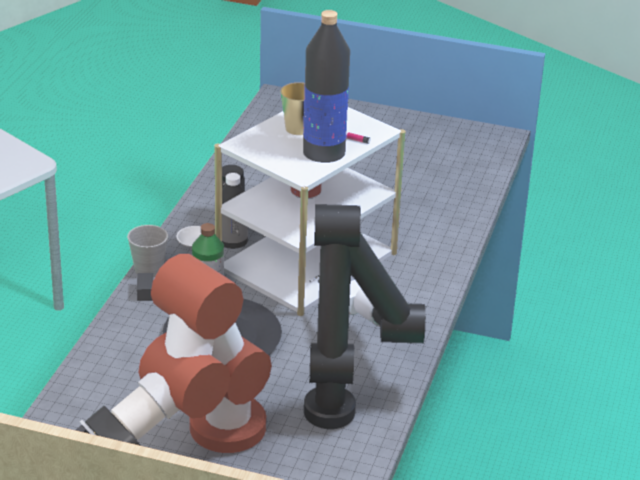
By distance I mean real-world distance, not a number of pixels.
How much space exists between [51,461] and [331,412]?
2.317 feet

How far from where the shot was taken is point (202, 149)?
5.203m

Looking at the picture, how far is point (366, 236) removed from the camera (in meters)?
3.606

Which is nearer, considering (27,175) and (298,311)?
(298,311)

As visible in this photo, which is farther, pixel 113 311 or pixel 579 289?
pixel 579 289

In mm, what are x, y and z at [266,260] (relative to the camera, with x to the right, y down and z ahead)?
(-116, 44, 3516)

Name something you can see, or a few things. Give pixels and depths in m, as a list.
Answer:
- cup [293, 107]: 3.329 m

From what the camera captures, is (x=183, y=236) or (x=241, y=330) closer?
(x=241, y=330)

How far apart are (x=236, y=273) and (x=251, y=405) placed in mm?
469

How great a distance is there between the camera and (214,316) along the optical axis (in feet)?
9.165

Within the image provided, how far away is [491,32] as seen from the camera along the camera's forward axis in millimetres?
5966

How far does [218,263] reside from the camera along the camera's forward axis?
3.376m

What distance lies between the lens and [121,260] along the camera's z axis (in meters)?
4.671

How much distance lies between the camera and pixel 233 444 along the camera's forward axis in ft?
9.824

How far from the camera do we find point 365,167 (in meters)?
3.875

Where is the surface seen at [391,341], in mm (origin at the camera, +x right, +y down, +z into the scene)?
(135, 192, 3078)

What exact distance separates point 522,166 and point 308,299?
940 mm

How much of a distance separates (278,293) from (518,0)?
2794mm
